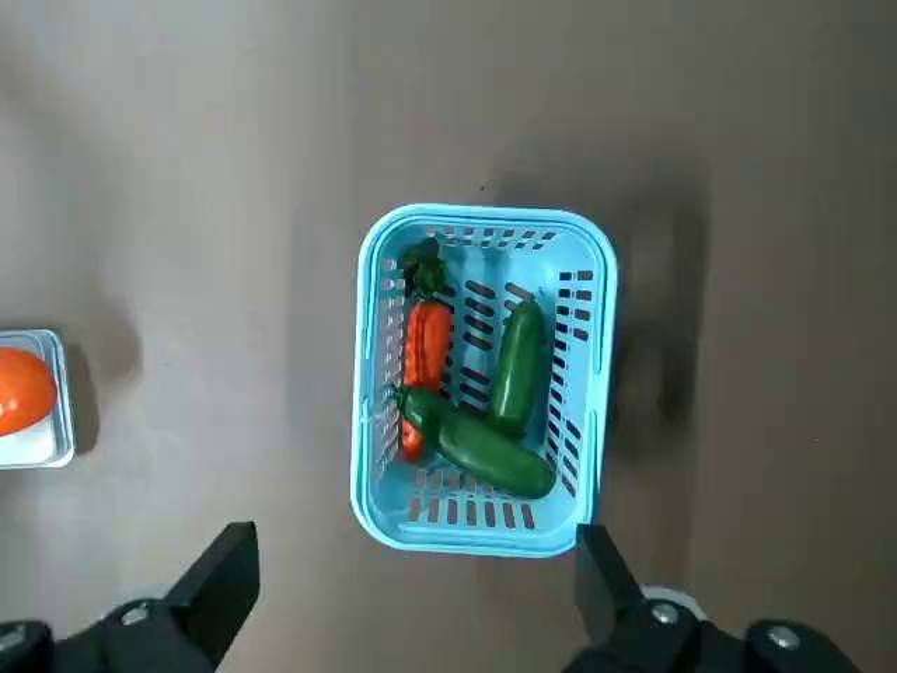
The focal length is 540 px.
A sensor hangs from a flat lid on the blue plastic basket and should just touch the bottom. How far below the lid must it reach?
16cm
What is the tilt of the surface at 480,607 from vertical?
90 degrees
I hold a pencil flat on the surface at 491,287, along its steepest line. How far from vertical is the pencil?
89 degrees
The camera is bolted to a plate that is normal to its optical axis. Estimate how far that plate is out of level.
6 degrees
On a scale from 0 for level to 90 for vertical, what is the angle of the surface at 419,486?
86 degrees
